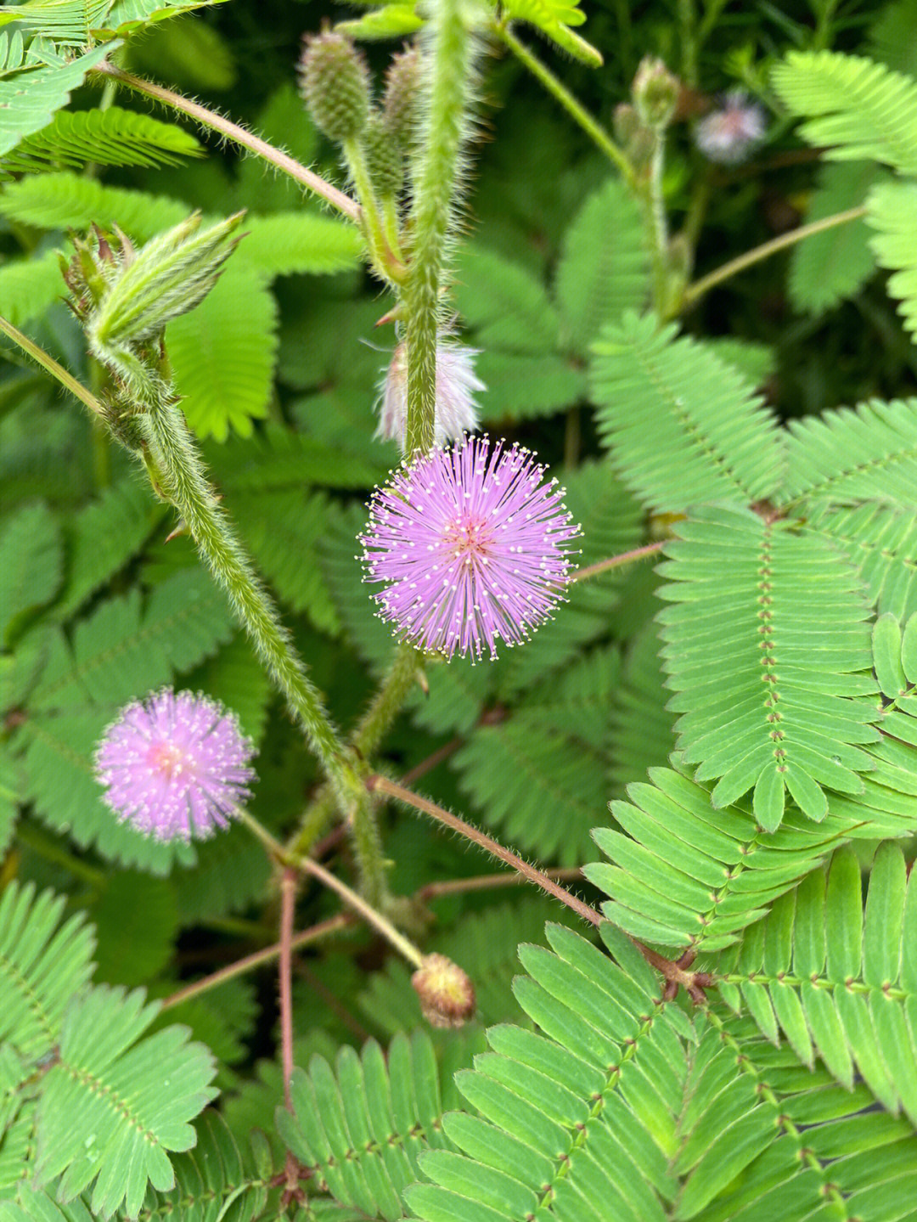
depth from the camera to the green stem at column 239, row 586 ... 12.4 centimetres
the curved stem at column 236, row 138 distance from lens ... 11.7 centimetres
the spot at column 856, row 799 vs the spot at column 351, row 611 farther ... the spot at column 351, row 611
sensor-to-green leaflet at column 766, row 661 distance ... 12.2 centimetres
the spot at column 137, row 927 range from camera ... 16.6 centimetres
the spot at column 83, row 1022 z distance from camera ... 13.0 centimetres
